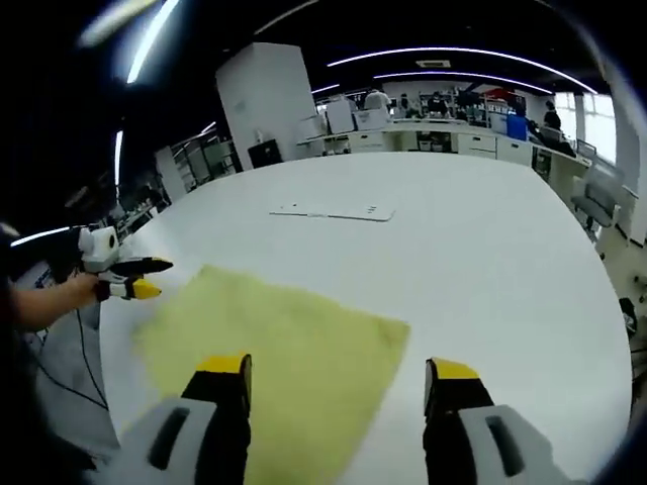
Operator: Of point (x=183, y=255) and point (x=239, y=91), which one is farther from the camera?
Robot: Point (x=239, y=91).
Operator: How far is point (x=220, y=185) away from point (x=364, y=156)?
Robot: Approx. 909 millimetres.
Operator: is point (x=343, y=343) more distant from the lens than point (x=364, y=156)
Reply YES or NO.
Robot: NO.
Operator: hey which is further back, point (x=404, y=115) or point (x=353, y=358)
Robot: Point (x=404, y=115).
Operator: how far is it point (x=404, y=115) to point (x=343, y=343)
Robot: Approx. 5930 millimetres.
